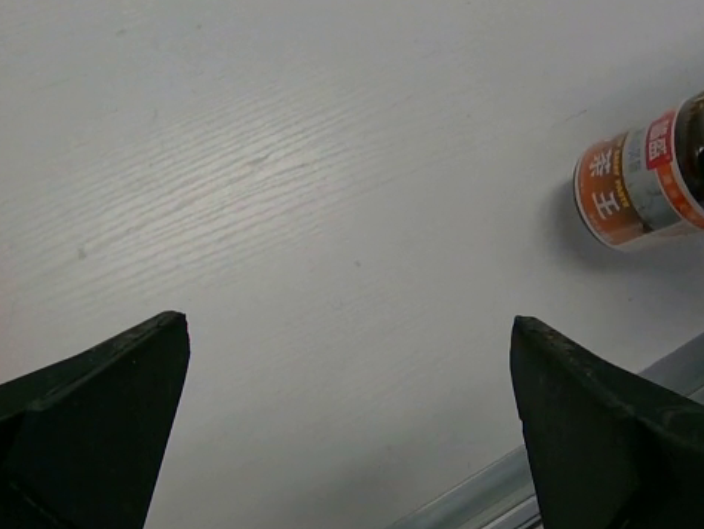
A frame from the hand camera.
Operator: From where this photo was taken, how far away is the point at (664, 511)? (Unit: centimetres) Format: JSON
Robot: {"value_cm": 6.9}
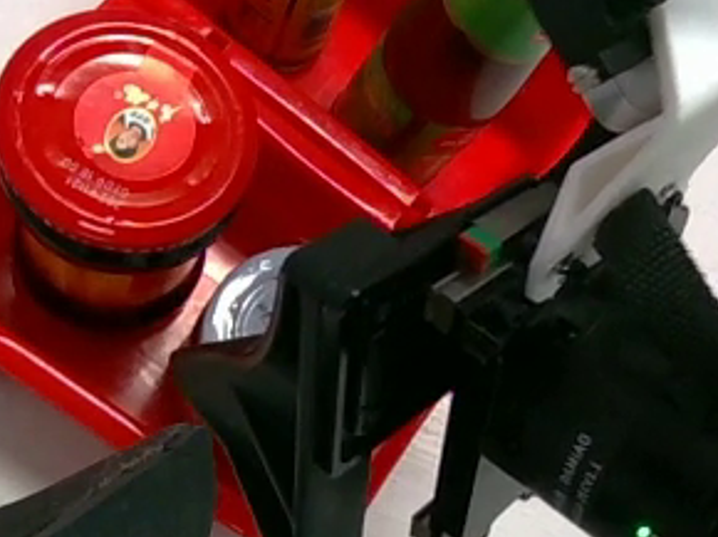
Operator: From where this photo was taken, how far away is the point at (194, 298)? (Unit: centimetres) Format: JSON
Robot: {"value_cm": 38.9}
